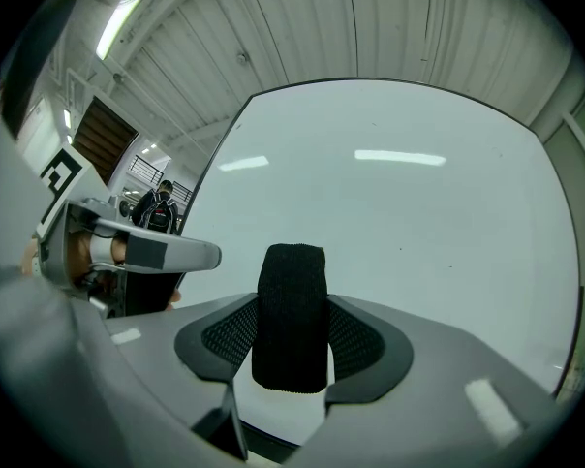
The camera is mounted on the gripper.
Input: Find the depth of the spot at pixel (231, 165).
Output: Around 29.3 cm.
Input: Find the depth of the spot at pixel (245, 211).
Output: Around 24.5 cm.
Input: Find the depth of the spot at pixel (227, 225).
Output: Around 25.0 cm.
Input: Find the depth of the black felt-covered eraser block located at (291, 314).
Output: Around 9.2 cm.
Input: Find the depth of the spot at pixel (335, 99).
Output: Around 26.1 cm.
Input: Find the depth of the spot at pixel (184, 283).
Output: Around 24.8 cm.
